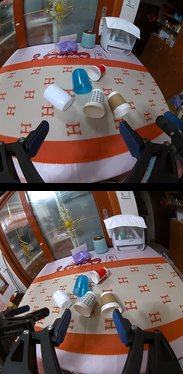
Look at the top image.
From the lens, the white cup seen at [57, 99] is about 27.7 centimeters away.
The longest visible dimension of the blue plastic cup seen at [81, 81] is 11.1 centimeters.
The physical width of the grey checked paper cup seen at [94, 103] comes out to 6.2 centimeters.
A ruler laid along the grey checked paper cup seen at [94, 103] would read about 10.4 centimeters.
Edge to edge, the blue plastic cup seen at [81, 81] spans 6.8 centimeters.
